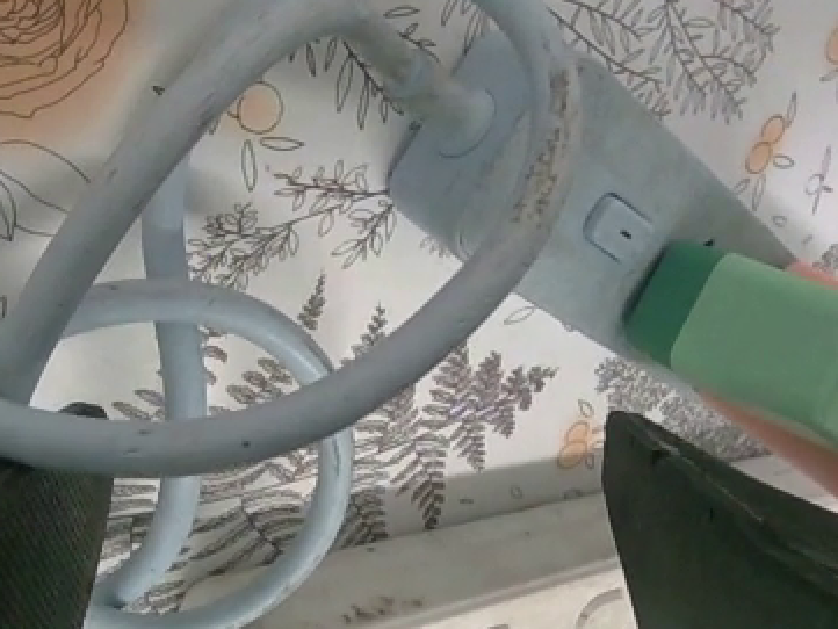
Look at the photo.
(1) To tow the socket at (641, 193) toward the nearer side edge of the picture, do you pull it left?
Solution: no
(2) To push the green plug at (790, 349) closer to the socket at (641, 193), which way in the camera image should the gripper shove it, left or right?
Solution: left
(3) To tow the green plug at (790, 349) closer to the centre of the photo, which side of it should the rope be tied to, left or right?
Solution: left
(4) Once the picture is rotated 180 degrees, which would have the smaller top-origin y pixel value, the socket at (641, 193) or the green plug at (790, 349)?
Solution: the green plug
